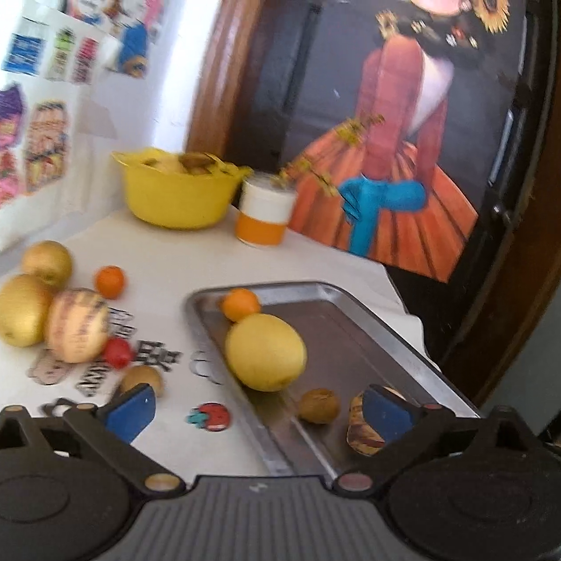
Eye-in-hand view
[request] What's smaller in real life, the red fruit near column 117, row 352 or the large yellow fruit near column 267, row 355? Answer in JSON.
[reply] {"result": "red fruit"}
[request] Answer farther or closer: relative to the camera, which way must the orange-banded cup move to reach the large yellow fruit near column 267, row 355? Answer in JSON.
[reply] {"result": "closer"}
[request] The orange-banded cup is the target. Does the metal tray near column 353, row 351 need to go farther from the camera or closer to it to reach it? Answer with one word. Answer in JSON.
[reply] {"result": "farther"}
[request] In comparison to the orange-banded cup, how is the red fruit near column 117, row 352 placed relative to the camera: closer or farther? Answer in JSON.
[reply] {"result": "closer"}
[request] The red fruit near column 117, row 352 stays where it is. Does the orange-banded cup need to move up or down in the image to get there? Answer in JSON.
[reply] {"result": "down"}
[request] The direction from the large yellow fruit near column 267, row 355 to the orange-banded cup in the image: down or up? Answer in JSON.
[reply] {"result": "up"}
[request] Tell me if the orange-banded cup is up or down from the metal tray near column 353, row 351 in this photo. Answer in JSON.
[reply] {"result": "up"}
